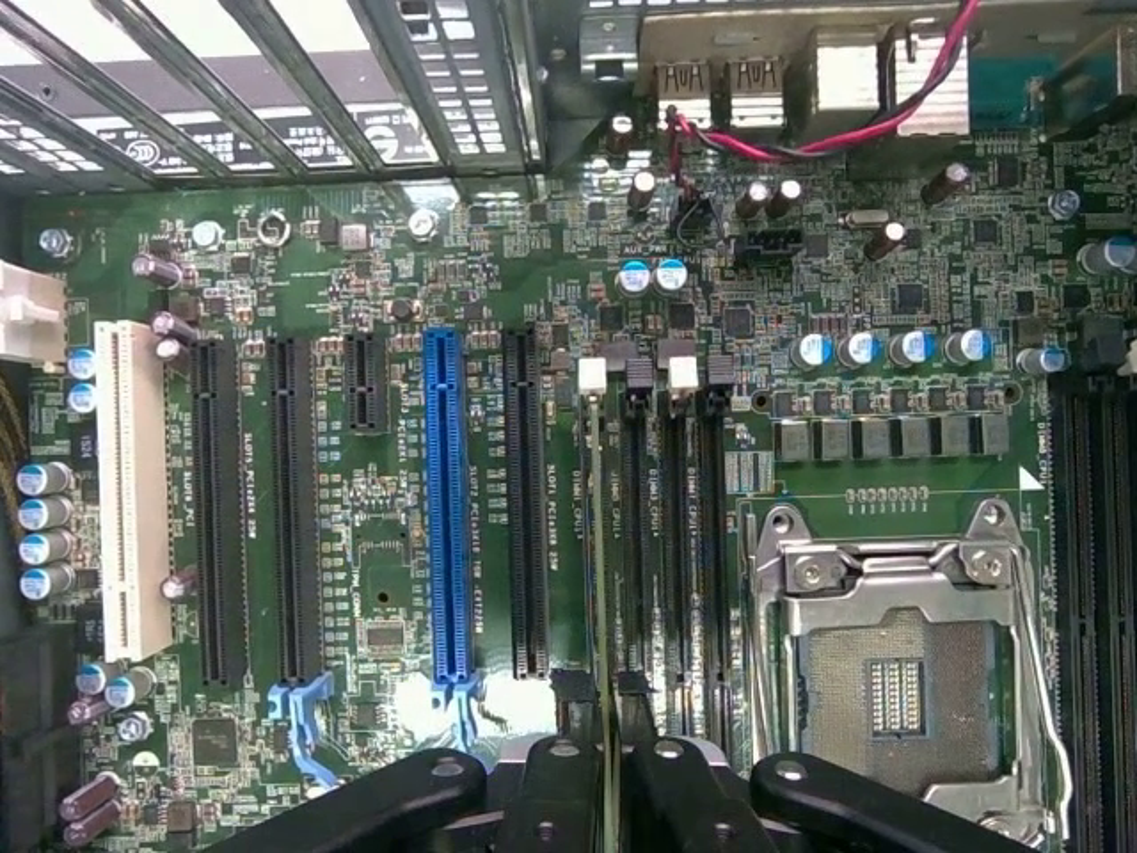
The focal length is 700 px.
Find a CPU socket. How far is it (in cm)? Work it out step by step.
Position in the image: (898, 683)
Edges: (751, 681), (1044, 668)
Size in the image = √((1044 - 751)² + (681 - 668)²) = 293 px
Actual size ≈ 7.6 cm
Depth = focal length · actual size / size in the image = 700 · 7.6 / 293 = 18.2 cm
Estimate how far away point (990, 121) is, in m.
0.18
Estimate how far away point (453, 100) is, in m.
0.15
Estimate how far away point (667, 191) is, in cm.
18.5
